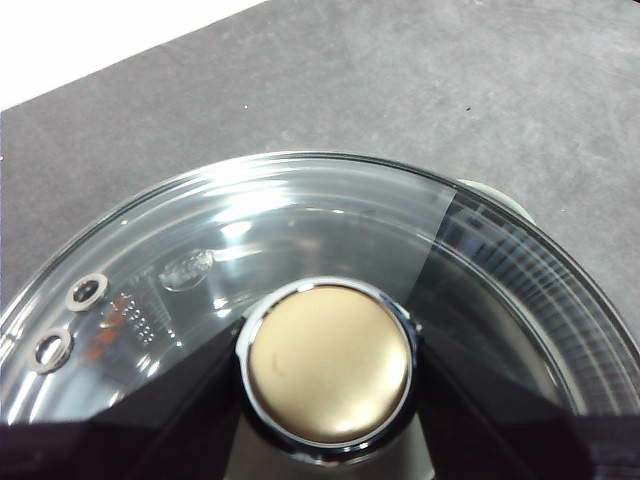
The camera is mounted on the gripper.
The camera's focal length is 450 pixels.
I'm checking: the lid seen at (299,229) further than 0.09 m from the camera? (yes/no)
yes
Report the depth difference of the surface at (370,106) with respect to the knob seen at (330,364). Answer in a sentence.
The surface at (370,106) is 0.378 m farther back.
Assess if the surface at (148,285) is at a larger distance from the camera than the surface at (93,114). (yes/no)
no
